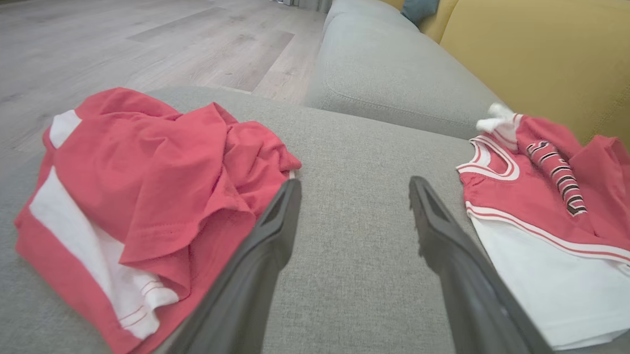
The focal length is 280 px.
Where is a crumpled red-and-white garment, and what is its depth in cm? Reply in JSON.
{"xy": [138, 184], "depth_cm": 17.3}
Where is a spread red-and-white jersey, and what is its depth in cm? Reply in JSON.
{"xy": [535, 201], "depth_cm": 30.1}
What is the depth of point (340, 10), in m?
1.54
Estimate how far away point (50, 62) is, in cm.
101.0
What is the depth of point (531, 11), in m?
0.84
